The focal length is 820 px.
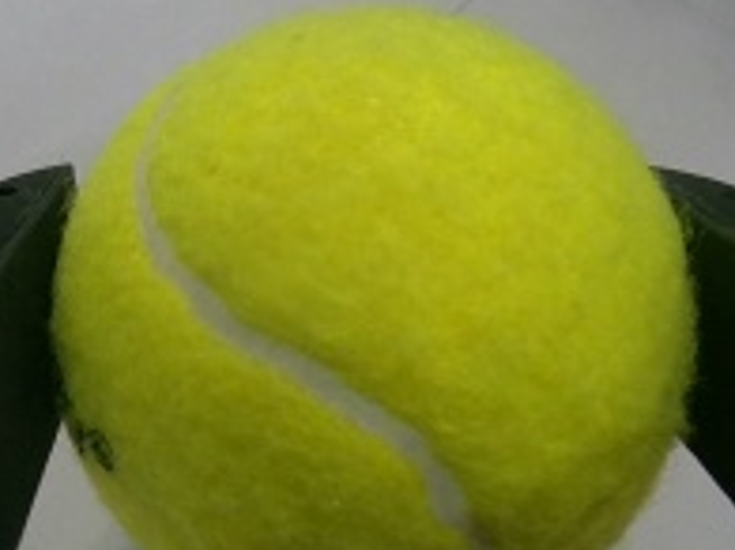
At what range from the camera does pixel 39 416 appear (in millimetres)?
84

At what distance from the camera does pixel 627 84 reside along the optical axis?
0.241m

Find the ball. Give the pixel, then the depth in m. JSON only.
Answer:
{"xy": [375, 322], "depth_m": 0.055}

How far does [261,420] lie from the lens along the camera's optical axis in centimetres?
5.6

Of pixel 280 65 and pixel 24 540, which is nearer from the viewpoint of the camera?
pixel 280 65

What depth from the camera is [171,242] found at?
59mm

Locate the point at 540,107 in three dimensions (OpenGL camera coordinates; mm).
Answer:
(13, 13, -64)

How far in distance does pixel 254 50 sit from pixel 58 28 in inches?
6.01

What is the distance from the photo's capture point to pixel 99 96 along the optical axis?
18.9cm

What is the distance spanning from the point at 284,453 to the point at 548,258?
0.023 meters

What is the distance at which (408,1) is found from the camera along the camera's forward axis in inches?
9.22

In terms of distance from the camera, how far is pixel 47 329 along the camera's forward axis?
0.086m

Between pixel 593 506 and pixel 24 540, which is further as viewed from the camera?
pixel 24 540

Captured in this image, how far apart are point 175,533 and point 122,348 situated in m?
0.015

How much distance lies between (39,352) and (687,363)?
0.207 feet

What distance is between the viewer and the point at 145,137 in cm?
6.5

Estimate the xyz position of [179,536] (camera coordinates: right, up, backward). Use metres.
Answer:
(-0.015, -0.020, -0.062)
